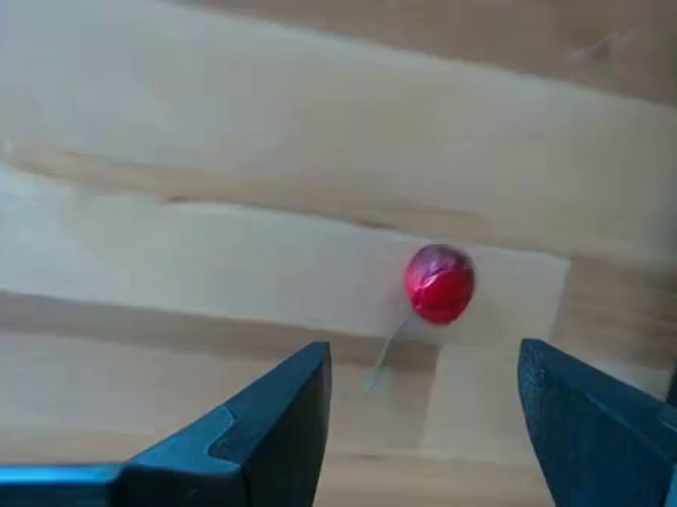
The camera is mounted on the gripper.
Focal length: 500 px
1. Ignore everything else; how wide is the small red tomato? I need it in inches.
0.9
